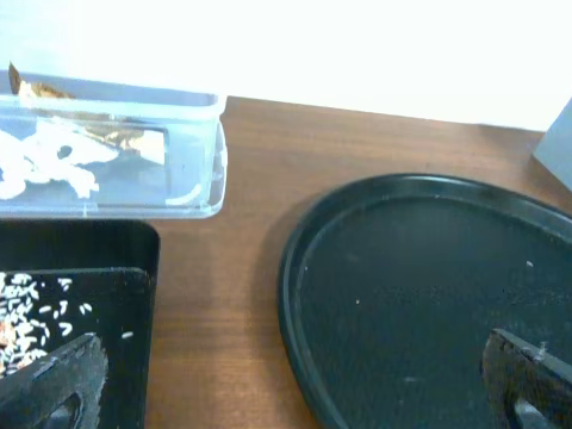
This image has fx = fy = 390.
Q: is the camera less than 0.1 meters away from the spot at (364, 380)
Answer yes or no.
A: No
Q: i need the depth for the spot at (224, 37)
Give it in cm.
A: About 54.4 centimeters
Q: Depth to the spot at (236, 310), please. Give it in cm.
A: About 28.3 centimeters
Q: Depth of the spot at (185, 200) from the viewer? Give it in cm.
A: About 35.7 centimeters
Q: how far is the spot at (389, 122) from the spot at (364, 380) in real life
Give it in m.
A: About 0.434 meters
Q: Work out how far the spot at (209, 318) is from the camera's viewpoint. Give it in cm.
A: About 27.5 centimeters
